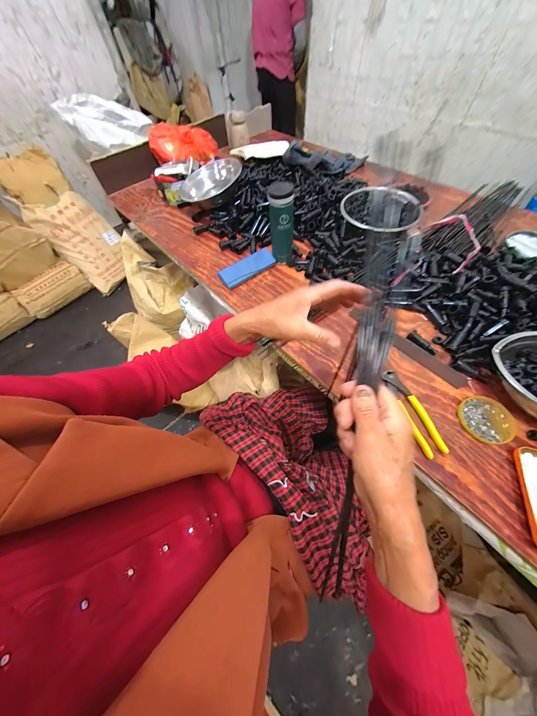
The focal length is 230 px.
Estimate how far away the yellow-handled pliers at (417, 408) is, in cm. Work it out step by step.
Edges: (384, 372), (449, 451)
True size parallel to the image plane ≈ 19.0 cm
Apparent size = √((449 − 384)² + (451 − 372)²) = 102 px
Distance from the camera = focal length × true size / apparent size = 230 × 19.0 / 102 = 42.8 cm
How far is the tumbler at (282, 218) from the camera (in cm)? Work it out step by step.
Edges: (280, 181), (280, 263)
True size parallel to the image plane ≈ 20.9 cm
Apparent size = 263 − 181 = 82 px
Distance from the camera = focal length × true size / apparent size = 230 × 20.9 / 82 = 58.6 cm
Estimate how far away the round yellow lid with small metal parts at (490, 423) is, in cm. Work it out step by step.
Edges: (459, 420), (515, 420)
True size parallel to the image plane ≈ 10.1 cm
Apparent size = 515 − 459 = 56 px
Distance from the camera = focal length × true size / apparent size = 230 × 10.1 / 56 = 41.5 cm
